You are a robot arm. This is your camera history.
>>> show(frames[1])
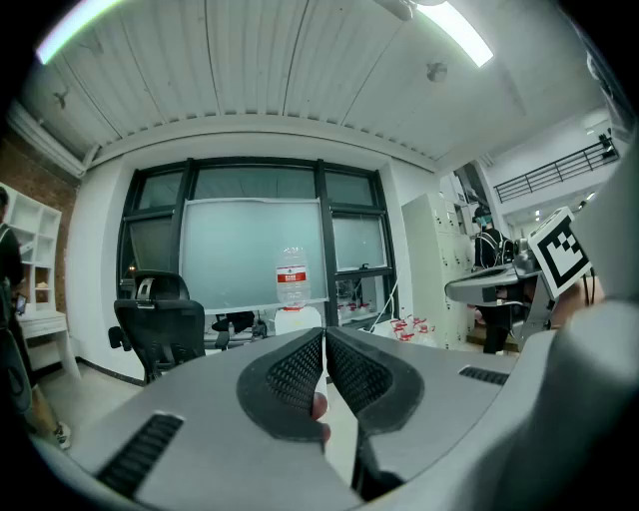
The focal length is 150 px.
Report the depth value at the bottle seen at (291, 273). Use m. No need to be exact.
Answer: 0.9 metres
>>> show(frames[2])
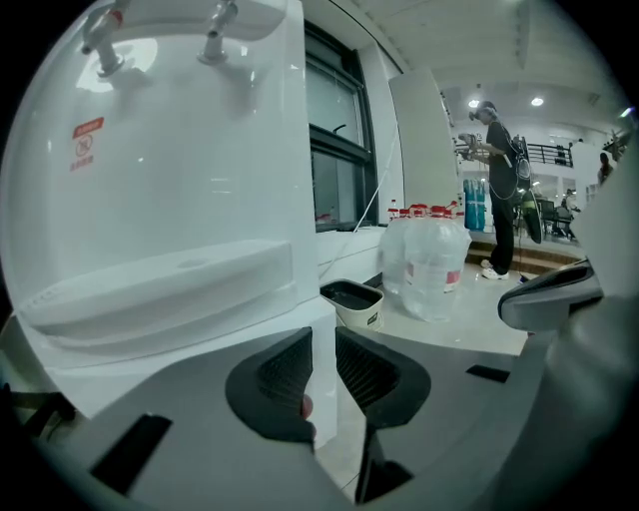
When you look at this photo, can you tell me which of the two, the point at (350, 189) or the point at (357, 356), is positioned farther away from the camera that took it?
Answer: the point at (350, 189)
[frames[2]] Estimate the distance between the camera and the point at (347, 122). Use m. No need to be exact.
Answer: 1.0 metres
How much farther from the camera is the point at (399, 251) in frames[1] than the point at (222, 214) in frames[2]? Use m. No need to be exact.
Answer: 1.7 metres
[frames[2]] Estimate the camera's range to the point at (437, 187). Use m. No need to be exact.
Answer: 0.9 metres
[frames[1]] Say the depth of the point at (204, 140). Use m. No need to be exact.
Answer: 1.1 metres
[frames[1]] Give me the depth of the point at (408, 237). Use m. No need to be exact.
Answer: 1.6 metres
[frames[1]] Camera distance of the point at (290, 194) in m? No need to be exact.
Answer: 1.7 metres
